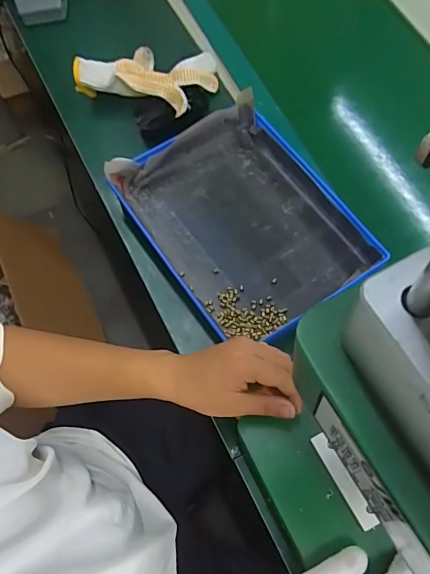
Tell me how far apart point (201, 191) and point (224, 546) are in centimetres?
52.8

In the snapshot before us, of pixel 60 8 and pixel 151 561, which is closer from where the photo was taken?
pixel 151 561

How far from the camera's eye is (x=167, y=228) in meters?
0.62

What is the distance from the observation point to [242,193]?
64.0 cm

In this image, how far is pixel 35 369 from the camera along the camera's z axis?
43.4 centimetres

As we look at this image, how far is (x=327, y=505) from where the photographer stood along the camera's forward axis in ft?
1.17

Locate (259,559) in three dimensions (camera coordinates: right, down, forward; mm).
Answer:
(66, 410, 553)

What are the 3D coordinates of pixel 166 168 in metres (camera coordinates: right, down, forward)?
(-0.063, -0.155, 0.666)

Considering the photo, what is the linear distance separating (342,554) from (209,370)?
0.20 meters

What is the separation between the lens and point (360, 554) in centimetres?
31.5

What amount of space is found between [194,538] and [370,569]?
35.4 centimetres

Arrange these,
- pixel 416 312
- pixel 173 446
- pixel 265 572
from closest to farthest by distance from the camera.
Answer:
pixel 416 312 → pixel 265 572 → pixel 173 446

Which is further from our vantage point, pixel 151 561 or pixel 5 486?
pixel 151 561

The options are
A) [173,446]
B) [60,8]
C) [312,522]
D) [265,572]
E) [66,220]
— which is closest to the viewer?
[312,522]

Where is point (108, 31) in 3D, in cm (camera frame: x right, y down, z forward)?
(-17.1, -41.1, 86.4)

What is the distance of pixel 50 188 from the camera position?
1699mm

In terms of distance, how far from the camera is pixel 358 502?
35.0cm

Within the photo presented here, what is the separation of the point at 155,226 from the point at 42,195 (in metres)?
1.23

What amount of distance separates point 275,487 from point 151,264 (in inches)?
13.54

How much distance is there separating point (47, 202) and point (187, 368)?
1.46 metres

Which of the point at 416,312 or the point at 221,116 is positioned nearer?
the point at 416,312

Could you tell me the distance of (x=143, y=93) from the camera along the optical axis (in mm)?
731

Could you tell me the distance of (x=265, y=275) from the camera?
0.57 metres
